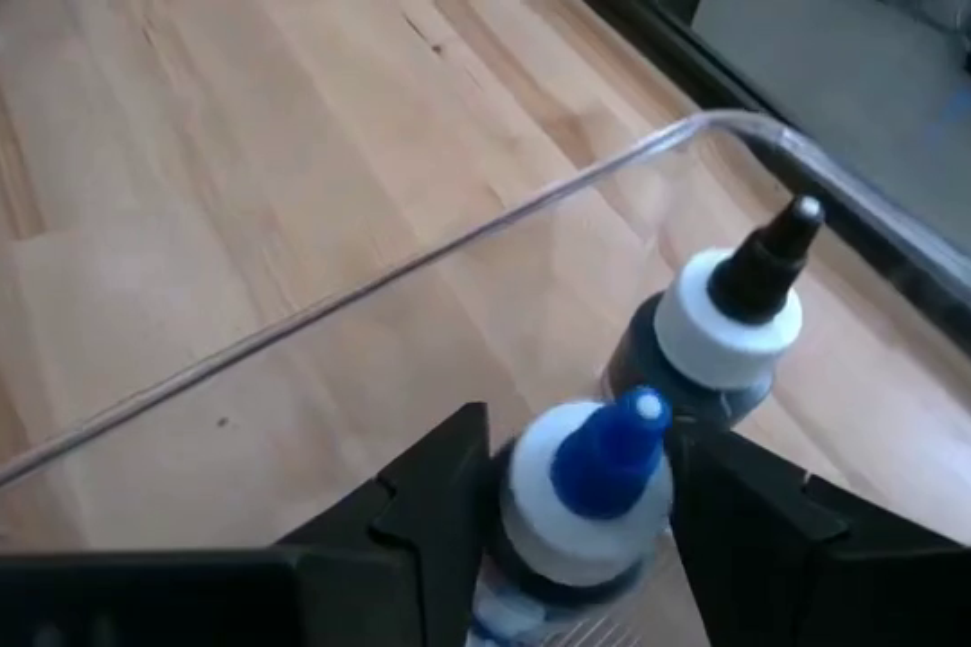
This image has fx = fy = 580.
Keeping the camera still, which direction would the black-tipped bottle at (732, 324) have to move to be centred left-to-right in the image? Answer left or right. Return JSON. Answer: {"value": "left"}
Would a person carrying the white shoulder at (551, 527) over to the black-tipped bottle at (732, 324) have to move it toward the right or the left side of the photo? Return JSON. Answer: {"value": "right"}
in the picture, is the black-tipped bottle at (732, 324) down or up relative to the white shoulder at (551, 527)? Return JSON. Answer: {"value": "up"}
